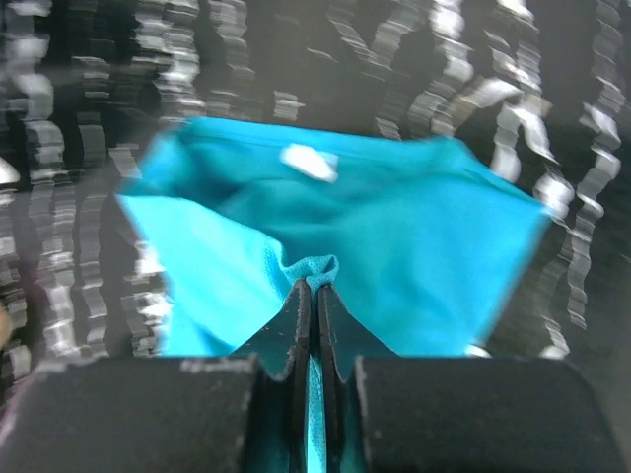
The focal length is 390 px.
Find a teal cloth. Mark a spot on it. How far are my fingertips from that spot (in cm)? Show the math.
Where the fingertips would meet: at (314, 291), depth ~ 14.9 cm
Teal cloth: at (424, 240), depth ~ 19.9 cm
Ahead = object depth - fingertip depth = 19.9 - 14.9 = 5.0 cm
Right of the fingertips ~ 5.6 cm
Down from the fingertips ~ -1.9 cm
Straight-line distance = sqrt(ahead**2 + right**2 + down**2) = sqrt(5.0**2 + 5.6**2 + (-1.9)**2) = 7.7 cm
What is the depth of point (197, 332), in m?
0.241
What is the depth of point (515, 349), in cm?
21.4
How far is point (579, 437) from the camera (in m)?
0.029
